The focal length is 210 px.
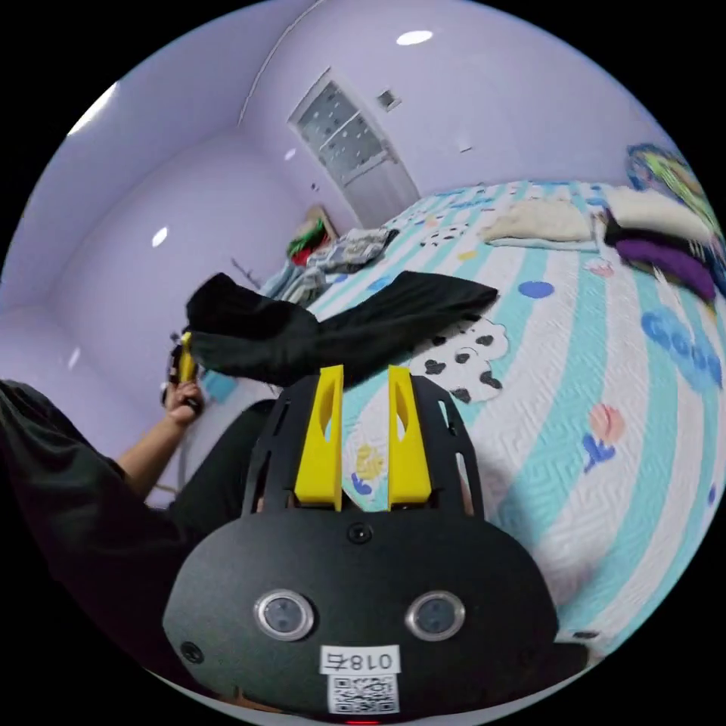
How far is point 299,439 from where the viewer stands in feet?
0.250

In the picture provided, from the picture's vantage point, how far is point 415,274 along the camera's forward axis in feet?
1.575

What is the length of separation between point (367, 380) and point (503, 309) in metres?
0.268

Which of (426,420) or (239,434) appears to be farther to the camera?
(239,434)

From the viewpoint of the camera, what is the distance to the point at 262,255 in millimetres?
2181

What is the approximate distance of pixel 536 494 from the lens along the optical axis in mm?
145

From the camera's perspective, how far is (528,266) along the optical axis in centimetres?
34.6

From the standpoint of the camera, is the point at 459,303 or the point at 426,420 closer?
the point at 426,420

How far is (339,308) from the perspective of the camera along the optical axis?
0.616m

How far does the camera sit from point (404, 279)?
0.491 meters

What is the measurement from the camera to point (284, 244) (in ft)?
7.469

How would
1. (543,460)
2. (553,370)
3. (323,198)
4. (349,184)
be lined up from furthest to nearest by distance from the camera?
(323,198) > (349,184) > (553,370) > (543,460)

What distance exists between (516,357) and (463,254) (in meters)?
0.386

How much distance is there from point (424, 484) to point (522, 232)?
0.612m

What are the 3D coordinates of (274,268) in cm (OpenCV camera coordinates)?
(-111.0, -125.7, 230.2)

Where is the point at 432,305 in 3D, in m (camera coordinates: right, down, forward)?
(0.129, -0.127, 0.389)

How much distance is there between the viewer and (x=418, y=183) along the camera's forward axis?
4.032 feet

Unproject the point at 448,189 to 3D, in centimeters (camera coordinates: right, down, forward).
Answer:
(58.3, -128.8, 112.6)

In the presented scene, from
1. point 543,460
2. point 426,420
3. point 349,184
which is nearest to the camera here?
point 426,420

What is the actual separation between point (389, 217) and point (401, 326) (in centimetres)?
195.7

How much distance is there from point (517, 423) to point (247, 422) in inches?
18.21

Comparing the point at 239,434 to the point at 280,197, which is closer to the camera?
the point at 239,434

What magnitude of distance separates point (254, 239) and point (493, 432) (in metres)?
2.873
